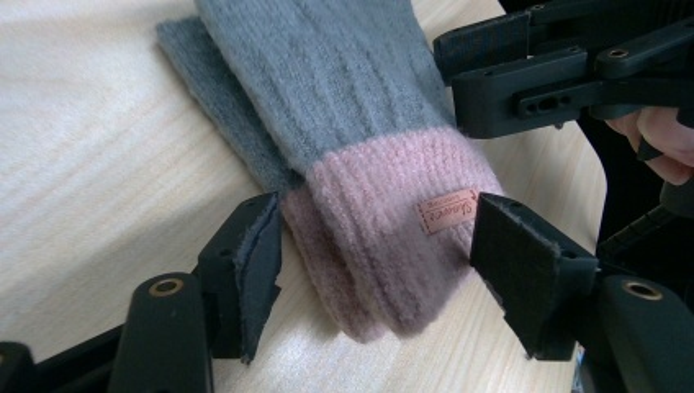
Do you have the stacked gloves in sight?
Yes
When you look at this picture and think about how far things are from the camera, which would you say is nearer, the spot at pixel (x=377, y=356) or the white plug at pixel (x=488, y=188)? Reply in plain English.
No white plug in view, so I can't say.
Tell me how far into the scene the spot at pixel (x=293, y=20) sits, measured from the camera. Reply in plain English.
The spot at pixel (x=293, y=20) appears at a camera distance of 118 millimeters.
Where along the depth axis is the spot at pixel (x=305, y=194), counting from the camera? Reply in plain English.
The camera sees the spot at pixel (x=305, y=194) at a depth of 111 millimeters.
